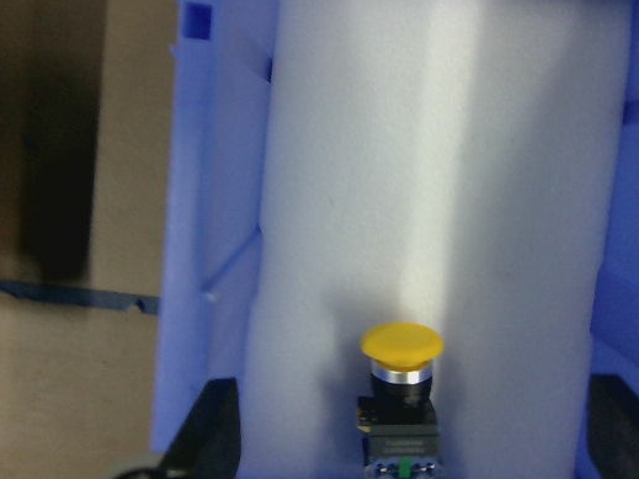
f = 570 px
Euclidean distance, fingertips → the yellow-capped button?
Around 109 mm, I'd say.

